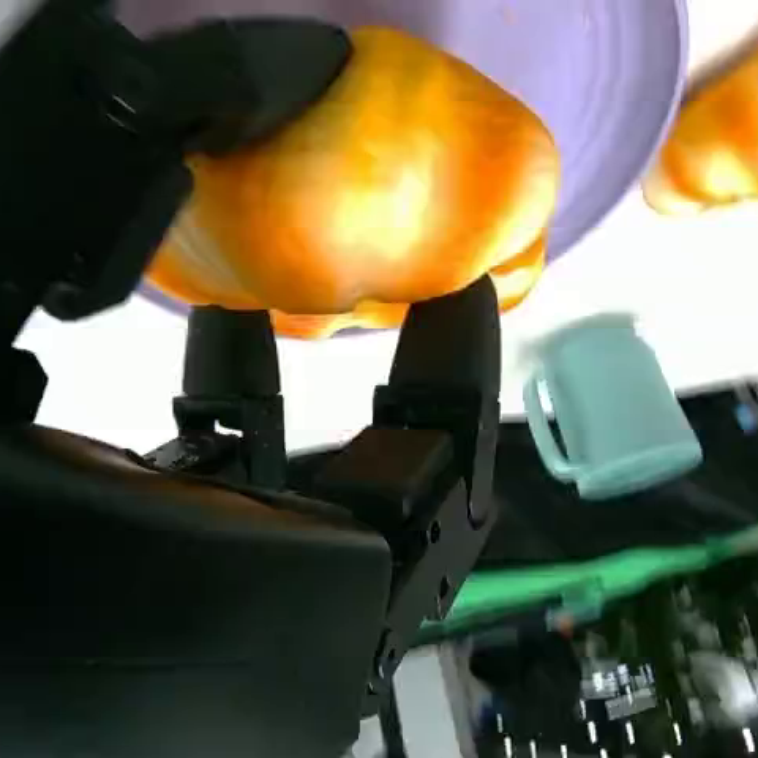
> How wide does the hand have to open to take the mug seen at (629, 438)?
around 90 mm
